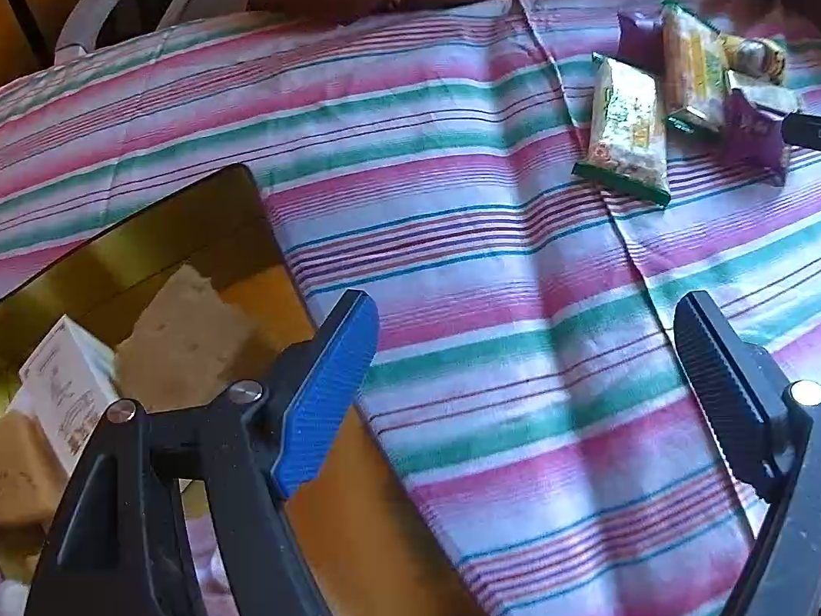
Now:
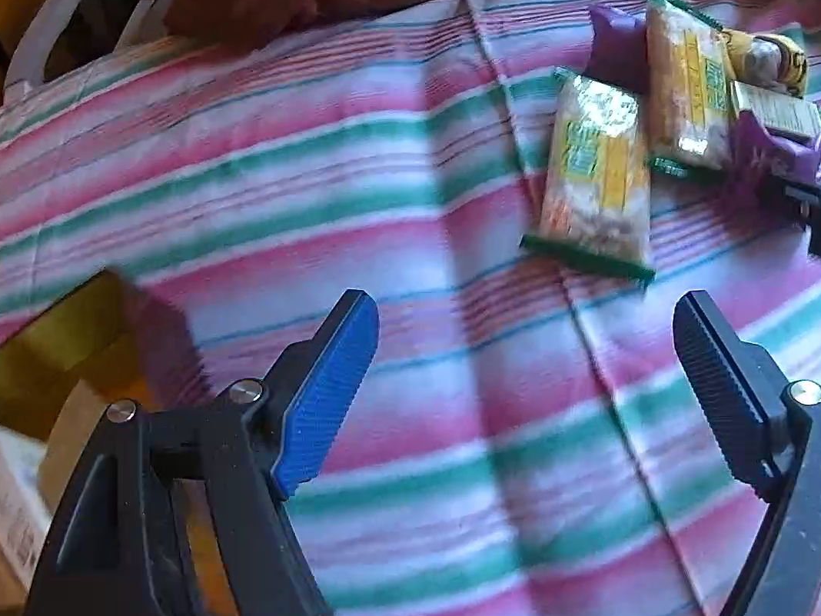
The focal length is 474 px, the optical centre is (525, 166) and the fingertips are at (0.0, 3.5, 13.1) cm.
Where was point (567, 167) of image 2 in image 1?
[606, 117]
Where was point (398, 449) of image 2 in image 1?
[475, 319]
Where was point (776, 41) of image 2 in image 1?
[761, 42]
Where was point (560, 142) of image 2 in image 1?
[600, 101]
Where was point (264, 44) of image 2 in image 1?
[350, 21]
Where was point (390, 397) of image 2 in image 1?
[468, 278]
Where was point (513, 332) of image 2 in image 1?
[567, 233]
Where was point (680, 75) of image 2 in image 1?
[688, 60]
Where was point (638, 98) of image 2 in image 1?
[656, 77]
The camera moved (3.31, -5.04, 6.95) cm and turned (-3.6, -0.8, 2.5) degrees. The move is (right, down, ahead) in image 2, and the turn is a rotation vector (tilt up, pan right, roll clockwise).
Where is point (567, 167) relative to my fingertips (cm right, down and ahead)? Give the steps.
Same point in image 1: (606, 117)
Lens distortion: small
Corrected for the turn = (606, 117) rotated by (3.6, 0.8, -2.5) degrees = (611, 83)
Parallax in y = 83 - 167 = -84 px
Pixels from centre = 83 - 166 = -83 px
Depth = (focal length · move down - pixels from centre · move ahead) / parallax = (474 · (-5.04) - (-83) · 6.95) / (-84) = (-2388.96 - (-576.85)) / (-84) = -1812.11 / (-84) = 21.6 cm
Right of the camera = (x - centre x) · depth / focal length = (567 - 525) · 21.6 / 474 = 1.9 cm
Down from the camera = (y - centre y) · depth / focal length = (167 - 166) · 21.6 / 474 = 0.0 cm
Offset = (right, down, depth) - fingertips = (1.9, 0.0, 21.6) - (0.0, 3.5, 13.1) = (1.9, -3.5, 8.5) cm
Would closing now pinch that exact spot? no
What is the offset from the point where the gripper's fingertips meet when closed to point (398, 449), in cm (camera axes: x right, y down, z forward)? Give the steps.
Same point in image 1: (475, 319)
Lens distortion: too large to triangulate
Estimated depth ≈ 16.1 cm
Right of the camera ≈ -5.1 cm
Down from the camera ≈ 11.4 cm
Offset = (right, down, depth) - fingertips = (-5.1, 11.4, 16.1) - (0.0, 3.5, 13.1) = (-5.1, 7.9, 3.0) cm
Would closing now pinch that exact spot? no
